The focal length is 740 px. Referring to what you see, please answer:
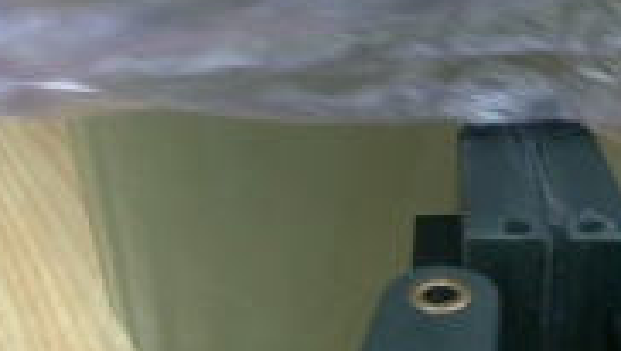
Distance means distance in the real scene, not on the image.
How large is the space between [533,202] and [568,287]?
0.011 m

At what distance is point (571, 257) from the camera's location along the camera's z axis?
0.242ft

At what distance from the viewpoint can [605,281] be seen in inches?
2.92

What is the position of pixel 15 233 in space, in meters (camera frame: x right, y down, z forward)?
(-0.093, 0.018, 0.264)

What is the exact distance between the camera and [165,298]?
196 mm

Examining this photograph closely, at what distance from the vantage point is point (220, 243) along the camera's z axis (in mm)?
169

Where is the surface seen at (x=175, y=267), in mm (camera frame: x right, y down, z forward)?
(-30, 21, 183)

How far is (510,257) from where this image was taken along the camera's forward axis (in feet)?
0.247

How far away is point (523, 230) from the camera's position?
77 millimetres

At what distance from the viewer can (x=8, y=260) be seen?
0.255 meters

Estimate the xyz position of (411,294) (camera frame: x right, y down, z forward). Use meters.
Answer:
(0.010, 0.011, 0.070)

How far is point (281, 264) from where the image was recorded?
16.7 centimetres

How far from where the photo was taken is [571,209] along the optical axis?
7.9cm
